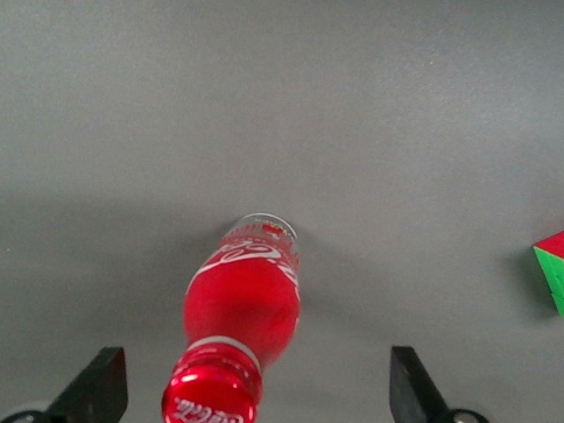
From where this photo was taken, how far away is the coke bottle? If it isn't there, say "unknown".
17.2 centimeters

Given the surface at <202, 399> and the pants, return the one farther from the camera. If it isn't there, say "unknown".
unknown

